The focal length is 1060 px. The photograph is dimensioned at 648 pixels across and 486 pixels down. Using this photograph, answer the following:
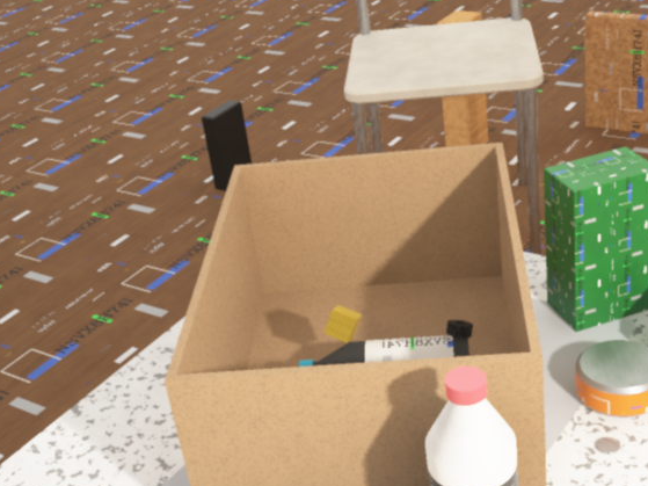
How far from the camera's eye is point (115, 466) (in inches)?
40.53

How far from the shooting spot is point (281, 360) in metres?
1.144

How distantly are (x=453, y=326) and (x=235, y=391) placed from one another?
10.50 inches

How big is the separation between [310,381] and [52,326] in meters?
1.799

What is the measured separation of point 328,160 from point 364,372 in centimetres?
39.5

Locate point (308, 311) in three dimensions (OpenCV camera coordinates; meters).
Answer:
(-0.017, 0.079, 1.221)

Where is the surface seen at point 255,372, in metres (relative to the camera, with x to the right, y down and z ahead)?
(-0.055, 0.104, 0.844)

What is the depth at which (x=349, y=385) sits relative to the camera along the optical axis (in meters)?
0.839

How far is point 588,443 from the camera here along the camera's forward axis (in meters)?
0.972

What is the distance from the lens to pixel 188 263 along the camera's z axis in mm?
2700

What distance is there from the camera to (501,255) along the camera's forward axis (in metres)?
1.213

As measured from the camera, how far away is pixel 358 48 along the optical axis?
2.585 m

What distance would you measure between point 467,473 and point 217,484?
0.241 m

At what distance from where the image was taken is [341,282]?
125.4 centimetres

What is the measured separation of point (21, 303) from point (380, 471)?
6.323ft

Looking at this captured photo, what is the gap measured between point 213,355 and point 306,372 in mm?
178

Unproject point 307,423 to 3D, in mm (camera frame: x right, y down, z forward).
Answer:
(-13, 147, 861)

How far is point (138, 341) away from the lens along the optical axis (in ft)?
7.924
